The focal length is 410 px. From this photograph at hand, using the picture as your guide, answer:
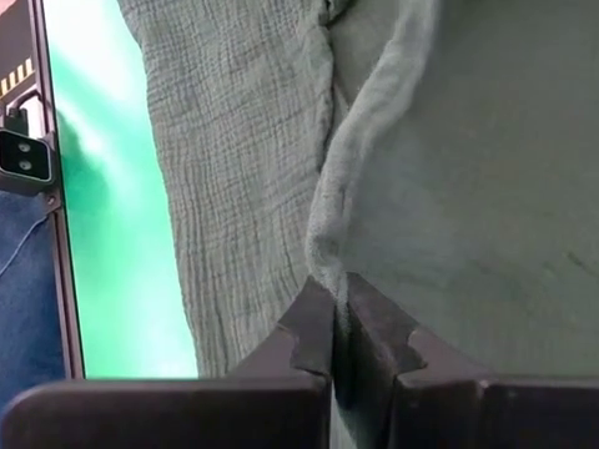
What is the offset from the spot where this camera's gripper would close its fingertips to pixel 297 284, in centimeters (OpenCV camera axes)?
(-1.2, 1.7, 13.2)

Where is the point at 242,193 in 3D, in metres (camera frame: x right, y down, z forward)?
(-0.038, -0.020, 0.272)

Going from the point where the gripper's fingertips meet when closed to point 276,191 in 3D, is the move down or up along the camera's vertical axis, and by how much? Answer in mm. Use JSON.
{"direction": "up", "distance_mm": 40}

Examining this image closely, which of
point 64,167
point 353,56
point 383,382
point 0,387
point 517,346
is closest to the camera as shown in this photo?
point 383,382

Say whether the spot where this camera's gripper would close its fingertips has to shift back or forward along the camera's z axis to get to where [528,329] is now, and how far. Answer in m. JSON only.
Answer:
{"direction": "forward", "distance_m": 0.074}

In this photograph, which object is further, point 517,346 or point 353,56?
point 353,56

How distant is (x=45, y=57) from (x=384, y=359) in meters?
0.486

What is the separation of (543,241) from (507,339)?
50mm

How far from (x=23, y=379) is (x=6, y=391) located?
0.023 metres

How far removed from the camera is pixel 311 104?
10.10 inches

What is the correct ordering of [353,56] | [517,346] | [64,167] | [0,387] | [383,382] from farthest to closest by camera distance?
[0,387]
[64,167]
[353,56]
[517,346]
[383,382]

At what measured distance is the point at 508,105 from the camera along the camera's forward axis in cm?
20.5

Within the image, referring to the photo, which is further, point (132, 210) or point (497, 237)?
point (132, 210)

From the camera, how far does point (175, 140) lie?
0.998ft

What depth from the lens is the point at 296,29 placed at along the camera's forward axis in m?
0.271

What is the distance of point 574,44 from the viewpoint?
20.5cm

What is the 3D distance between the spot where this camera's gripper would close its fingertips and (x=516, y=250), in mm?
123

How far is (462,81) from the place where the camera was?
20.8cm

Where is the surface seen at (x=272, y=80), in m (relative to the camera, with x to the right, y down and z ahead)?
(-0.018, -0.098, 0.276)

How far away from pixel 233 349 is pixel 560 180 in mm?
205

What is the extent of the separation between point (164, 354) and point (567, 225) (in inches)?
10.42

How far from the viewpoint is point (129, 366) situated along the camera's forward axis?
0.996 ft

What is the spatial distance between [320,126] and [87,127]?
242 millimetres

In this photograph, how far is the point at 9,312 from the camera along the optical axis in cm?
48.7

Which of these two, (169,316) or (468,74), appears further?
(169,316)

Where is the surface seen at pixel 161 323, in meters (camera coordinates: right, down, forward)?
(-0.101, 0.073, 0.297)

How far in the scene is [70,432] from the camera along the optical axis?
3.5 centimetres
